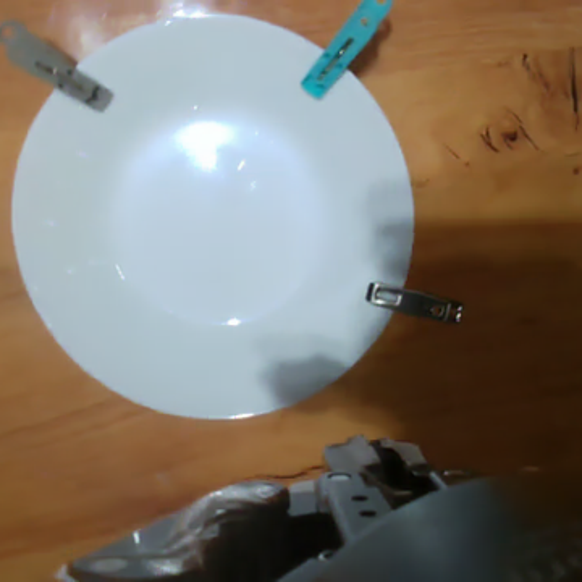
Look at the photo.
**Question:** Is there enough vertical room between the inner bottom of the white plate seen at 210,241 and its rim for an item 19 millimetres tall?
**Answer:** yes

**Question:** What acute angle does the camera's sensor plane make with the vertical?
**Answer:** approximately 78 degrees

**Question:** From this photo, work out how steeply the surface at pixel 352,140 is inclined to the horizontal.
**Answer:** approximately 32 degrees

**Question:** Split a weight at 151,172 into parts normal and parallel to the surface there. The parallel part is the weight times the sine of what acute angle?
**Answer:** approximately 6 degrees

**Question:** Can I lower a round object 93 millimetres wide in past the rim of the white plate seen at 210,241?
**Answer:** yes

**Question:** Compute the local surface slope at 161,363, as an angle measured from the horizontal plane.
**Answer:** approximately 31 degrees

